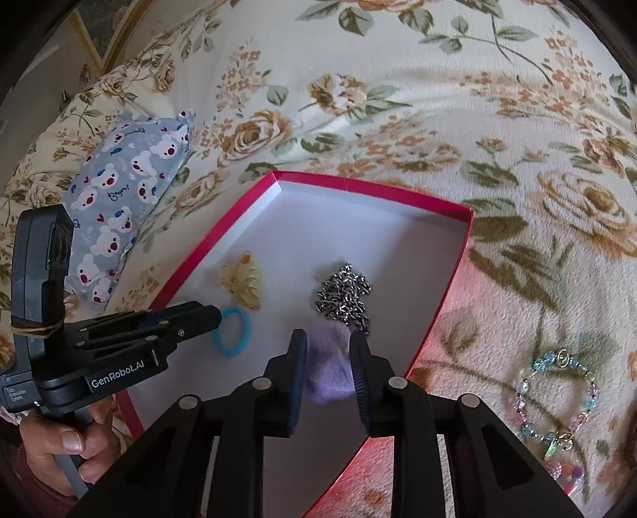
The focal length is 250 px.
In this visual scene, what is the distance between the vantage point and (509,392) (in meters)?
0.097

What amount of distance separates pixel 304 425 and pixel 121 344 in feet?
0.381

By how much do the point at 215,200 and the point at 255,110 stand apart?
0.206 metres

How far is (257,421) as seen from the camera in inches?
2.44

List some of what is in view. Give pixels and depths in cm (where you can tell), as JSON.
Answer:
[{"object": "blue hair tie", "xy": [233, 330]}, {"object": "purple scrunchie", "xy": [328, 372], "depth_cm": 12.5}, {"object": "blue bear-print pillow", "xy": [123, 199], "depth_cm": 40.1}, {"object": "beaded bracelet", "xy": [557, 398]}, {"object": "silver chain", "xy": [344, 297]}]

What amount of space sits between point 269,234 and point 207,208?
7.64 inches

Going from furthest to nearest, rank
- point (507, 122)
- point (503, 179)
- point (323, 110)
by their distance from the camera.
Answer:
point (323, 110) → point (507, 122) → point (503, 179)

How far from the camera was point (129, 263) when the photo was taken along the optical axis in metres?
0.409

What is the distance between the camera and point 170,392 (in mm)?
166

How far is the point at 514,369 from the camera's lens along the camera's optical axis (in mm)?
103

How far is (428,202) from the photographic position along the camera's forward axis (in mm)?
171

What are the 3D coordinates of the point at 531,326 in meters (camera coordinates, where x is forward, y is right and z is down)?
(0.111, 0.132, 0.034)

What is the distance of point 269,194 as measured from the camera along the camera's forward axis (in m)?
0.262

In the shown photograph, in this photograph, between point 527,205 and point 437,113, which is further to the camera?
point 437,113

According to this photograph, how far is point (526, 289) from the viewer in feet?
0.412

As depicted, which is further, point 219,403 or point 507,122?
point 507,122

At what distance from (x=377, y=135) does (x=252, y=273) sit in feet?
0.862

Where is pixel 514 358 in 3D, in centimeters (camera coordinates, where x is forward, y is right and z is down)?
(10.7, 11.4, 5.0)
